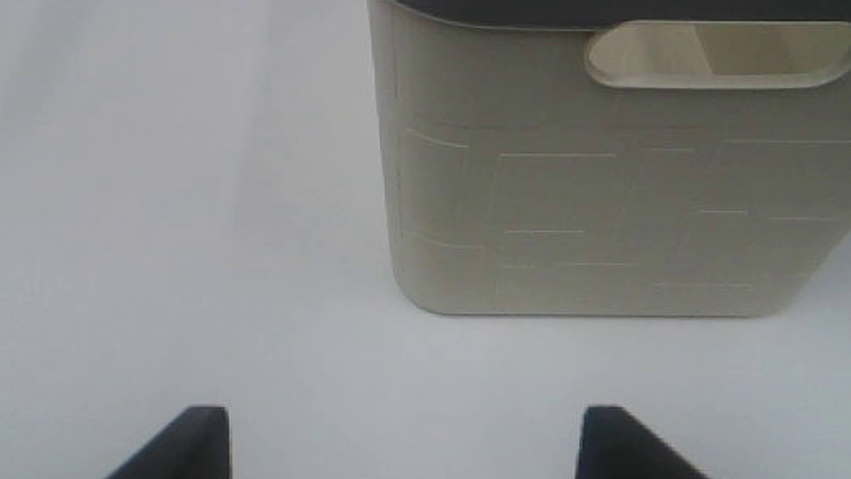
- Up or down, in the image from the gripper's camera, to point the fingers at the beige bin at pixel (652, 94)?
- up
- On which side, left or right, of the fingers is the beige bin at pixel (652, 94)?
- right
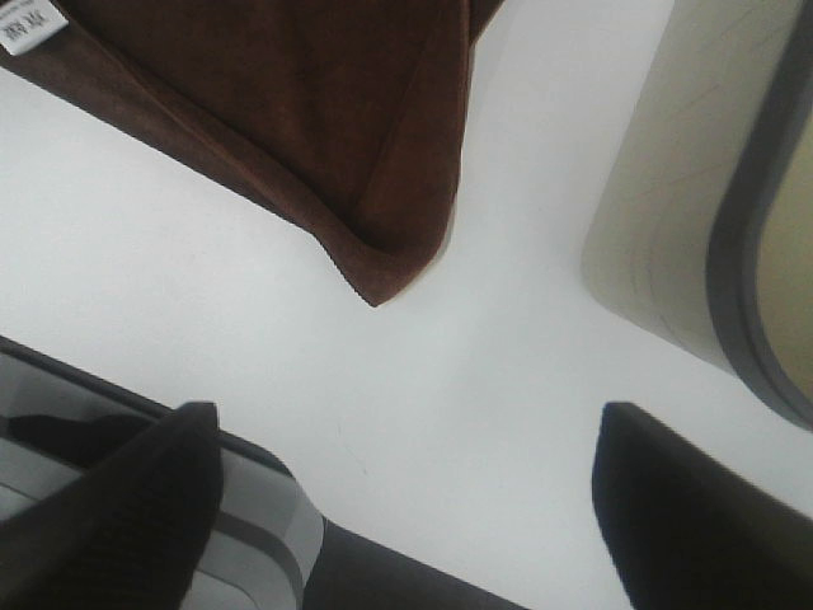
- Up or down, in the image from the gripper's camera, to point the fingers at the dark brown towel at pixel (318, 107)?
- up
- On which side, left or right, of the fingers is the beige bin at pixel (684, 235)?
- right
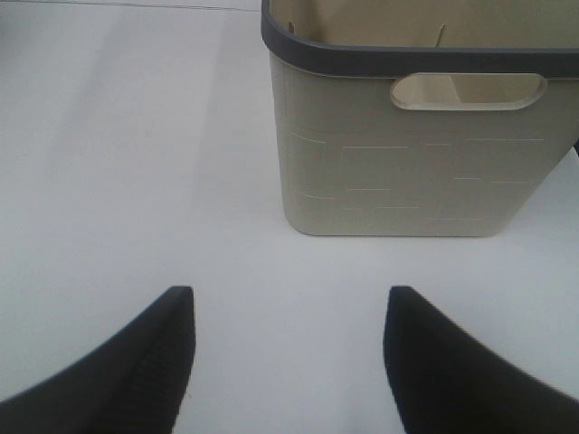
- Up or down, in the image from the gripper's camera, to point the fingers at the beige bin at pixel (427, 113)?
- up
- On which side, left or right, of the fingers is the beige bin at pixel (427, 113)?
- right
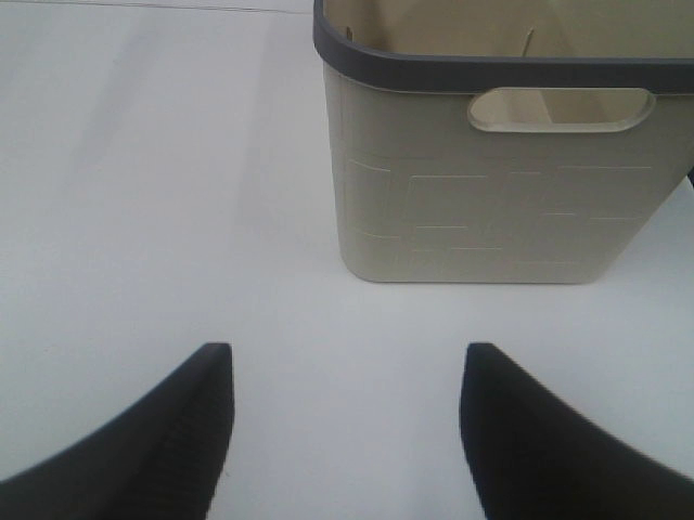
- Up or down, in the image from the gripper's camera, to point the fingers at the beige bin at pixel (512, 135)?
- up
- On which side, left or right, of the fingers is the beige bin at pixel (512, 135)?
- right
